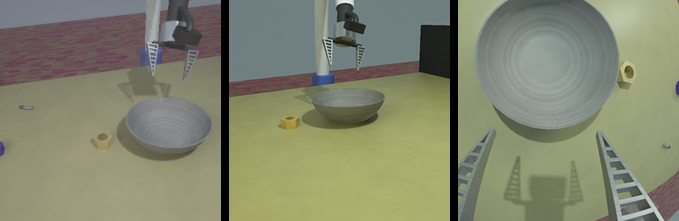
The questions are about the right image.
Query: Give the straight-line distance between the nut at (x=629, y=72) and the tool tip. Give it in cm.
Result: Distance from the claw tips to the nut at (x=629, y=72) is estimated at 21.8 cm.
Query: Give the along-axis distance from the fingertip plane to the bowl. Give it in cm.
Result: Projected onto the approach axis, the distance from the fingertips to the bowl comes to 13.4 cm.
